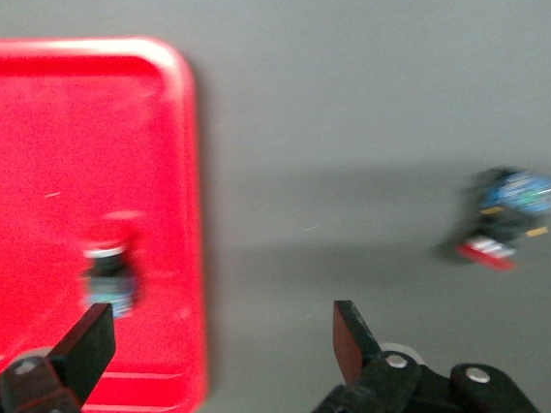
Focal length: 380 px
* **hand lateral shift for the red button near [111, 276]:** left: 10.5 centimetres
* **L/R offset to the red tray near [24, 161]:** left: 18.4 centimetres
* **measured depth of the red button near [111, 276]:** 31.4 centimetres
